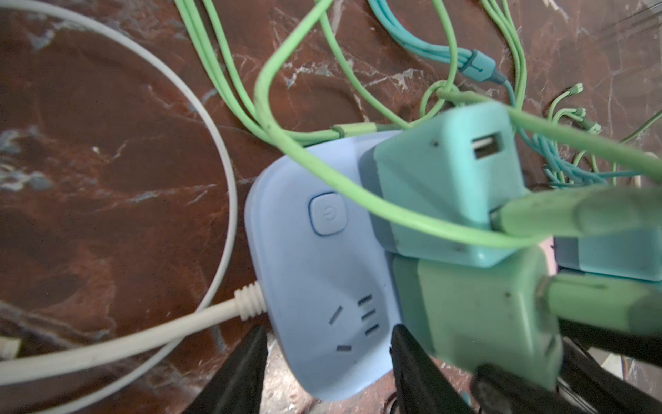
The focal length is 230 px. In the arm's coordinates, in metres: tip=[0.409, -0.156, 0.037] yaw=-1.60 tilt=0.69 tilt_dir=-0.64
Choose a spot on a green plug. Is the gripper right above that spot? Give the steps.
Green plug: pixel (476, 315)
Spot straight below the gripper: (327, 340)
Error right in the picture ≈ 0.033 m
Error up in the picture ≈ 0.016 m
Picture right, in the arm's axes = (cos(yaw), sin(yaw)) = (cos(-1.60), sin(-1.60)) = (-0.029, -1.000)
Picture up, in the arm's axes = (-sin(yaw), cos(yaw)) = (1.000, -0.029)
Move = error right · picture right + error up · picture up = 0.033 · (-0.029, -1.000) + 0.016 · (1.000, -0.029) = (0.015, -0.033) m
Target = tip + move = (0.409, -0.156) + (0.015, -0.033) = (0.424, -0.189) m
Distance to move = √(0.015² + (-0.033)²) = 0.036 m
Lined up (within 0.02 m)? 0.036 ≥ 0.02, so no
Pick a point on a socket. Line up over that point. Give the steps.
Socket: pixel (314, 257)
Spot straight below the gripper: (327, 340)
Error right in the picture ≈ -0.007 m
Error up in the picture ≈ 0.032 m
Picture right, in the arm's axes = (cos(yaw), sin(yaw)) = (cos(-1.60), sin(-1.60)) = (-0.029, -1.000)
Picture up, in the arm's axes = (-sin(yaw), cos(yaw)) = (1.000, -0.029)
Move = error right · picture right + error up · picture up = -0.007 · (-0.029, -1.000) + 0.032 · (1.000, -0.029) = (0.032, 0.006) m
Target = tip + move = (0.409, -0.156) + (0.032, 0.006) = (0.441, -0.150) m
Distance to move = √(0.032² + 0.006²) = 0.033 m
Lined up already (within 0.02 m)? 0.033 ≥ 0.02, so no
